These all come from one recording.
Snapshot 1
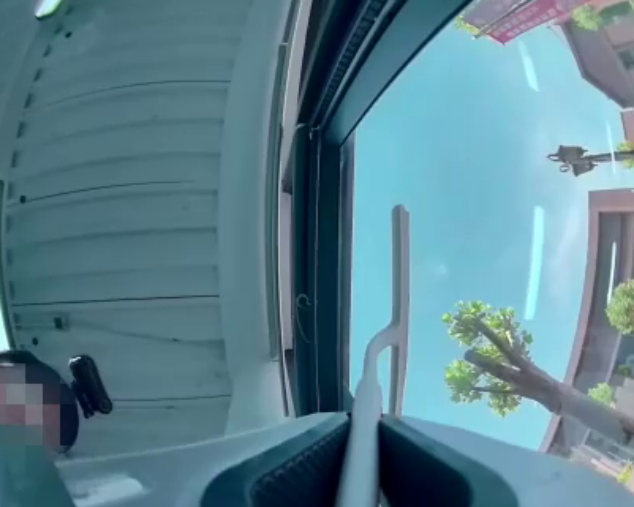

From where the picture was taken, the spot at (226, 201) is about 4 ft away.
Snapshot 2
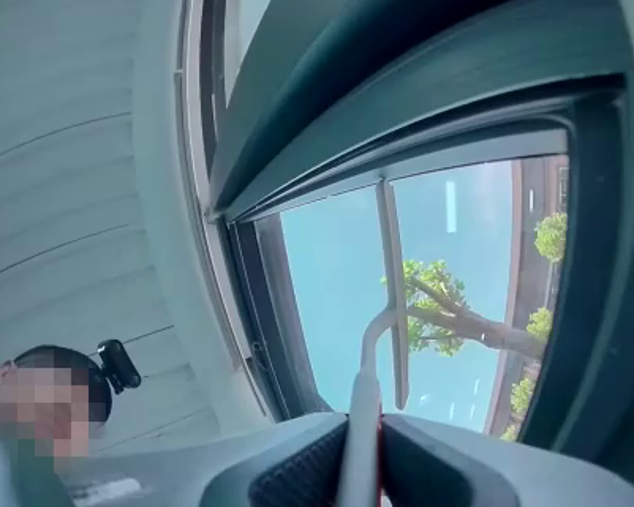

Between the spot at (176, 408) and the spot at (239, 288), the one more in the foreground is the spot at (239, 288).
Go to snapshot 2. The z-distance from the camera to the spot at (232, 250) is 2 ft.
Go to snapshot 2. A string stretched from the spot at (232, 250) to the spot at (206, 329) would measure 3 ft.
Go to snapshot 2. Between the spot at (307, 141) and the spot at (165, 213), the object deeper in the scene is the spot at (165, 213).
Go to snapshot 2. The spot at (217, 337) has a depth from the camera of 4 ft.
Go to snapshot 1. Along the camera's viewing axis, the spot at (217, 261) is 5 ft out.
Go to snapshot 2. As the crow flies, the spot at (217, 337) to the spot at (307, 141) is 5 ft.
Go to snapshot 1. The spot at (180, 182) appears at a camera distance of 5 ft.
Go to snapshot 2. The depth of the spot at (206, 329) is 4 ft.
